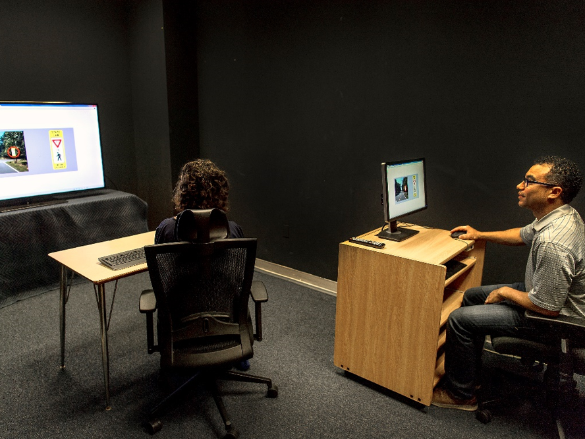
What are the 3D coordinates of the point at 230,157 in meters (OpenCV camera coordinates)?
(-0.57, -0.57, 3.88)

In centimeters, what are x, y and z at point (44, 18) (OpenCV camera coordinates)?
(-199, -161, 338)

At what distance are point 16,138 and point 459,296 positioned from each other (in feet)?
10.5

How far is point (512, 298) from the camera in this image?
6.25ft

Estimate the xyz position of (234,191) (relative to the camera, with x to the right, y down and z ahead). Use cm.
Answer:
(-54, -26, 394)

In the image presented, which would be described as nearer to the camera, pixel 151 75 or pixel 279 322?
pixel 279 322

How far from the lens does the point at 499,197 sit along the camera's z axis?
8.46ft

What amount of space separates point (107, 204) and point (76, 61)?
1277 millimetres

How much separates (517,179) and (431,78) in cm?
81

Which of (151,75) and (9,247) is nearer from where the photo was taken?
(9,247)

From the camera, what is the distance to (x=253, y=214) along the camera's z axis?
385cm

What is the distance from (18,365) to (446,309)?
94.8 inches

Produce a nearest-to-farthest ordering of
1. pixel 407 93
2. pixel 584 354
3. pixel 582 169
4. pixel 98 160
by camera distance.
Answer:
pixel 584 354
pixel 582 169
pixel 407 93
pixel 98 160

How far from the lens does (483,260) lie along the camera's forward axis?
8.61 ft

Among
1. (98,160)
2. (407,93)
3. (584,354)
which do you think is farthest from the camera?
(98,160)

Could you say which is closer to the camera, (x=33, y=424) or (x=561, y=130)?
(x=33, y=424)

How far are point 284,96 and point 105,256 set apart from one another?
6.43 ft

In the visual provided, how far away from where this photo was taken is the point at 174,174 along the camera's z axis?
3884mm

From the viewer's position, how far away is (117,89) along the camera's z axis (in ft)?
13.0

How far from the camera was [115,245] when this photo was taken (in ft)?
7.65

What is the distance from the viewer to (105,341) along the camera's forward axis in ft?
6.55

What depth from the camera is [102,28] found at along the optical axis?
375 cm

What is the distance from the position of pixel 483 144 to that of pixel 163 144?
105 inches
